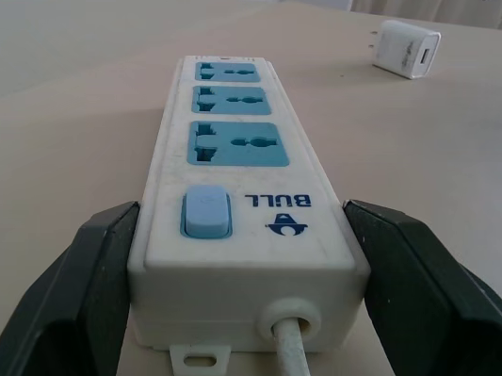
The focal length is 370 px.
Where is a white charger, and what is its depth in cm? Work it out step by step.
Pixel: (406, 48)
Opposite edges: (376, 39), (434, 59)
Size in pixels = sqrt((434 - 376)**2 + (59 - 39)**2) = 61 px
Real size ~ 5.0 cm
Depth = focal length * real size / size in pixels = 370 * 5.0 / 61 = 30.3 cm
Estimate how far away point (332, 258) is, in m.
0.084
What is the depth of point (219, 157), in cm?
12.3
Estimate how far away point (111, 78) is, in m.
0.290
